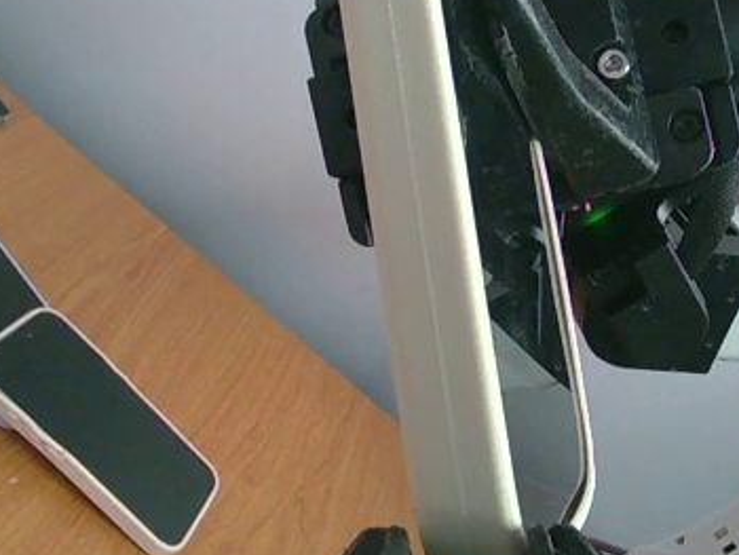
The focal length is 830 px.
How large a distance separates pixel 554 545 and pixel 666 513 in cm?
82.8

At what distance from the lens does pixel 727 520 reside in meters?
0.465

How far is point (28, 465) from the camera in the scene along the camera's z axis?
451 millimetres

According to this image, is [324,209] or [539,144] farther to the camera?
[324,209]

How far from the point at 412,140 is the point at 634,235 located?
0.211 m

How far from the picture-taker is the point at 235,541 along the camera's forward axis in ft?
1.689

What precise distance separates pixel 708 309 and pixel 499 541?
242 millimetres

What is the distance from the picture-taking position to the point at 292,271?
2.526 ft

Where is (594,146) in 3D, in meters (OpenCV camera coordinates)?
(0.046, -0.027, 0.167)

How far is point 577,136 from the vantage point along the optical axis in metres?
0.164

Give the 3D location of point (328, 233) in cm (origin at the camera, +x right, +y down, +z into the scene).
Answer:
(-3.6, -4.0, 75.3)

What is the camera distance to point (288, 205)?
748 mm

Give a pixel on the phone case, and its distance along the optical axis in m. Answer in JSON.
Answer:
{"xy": [417, 193], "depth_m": 0.095}

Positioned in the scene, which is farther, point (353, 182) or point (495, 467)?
point (353, 182)

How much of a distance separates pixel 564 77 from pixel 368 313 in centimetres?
62.8

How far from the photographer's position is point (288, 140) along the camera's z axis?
2.379 ft

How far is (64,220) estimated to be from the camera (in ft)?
2.032

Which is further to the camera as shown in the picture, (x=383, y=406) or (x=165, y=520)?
(x=383, y=406)
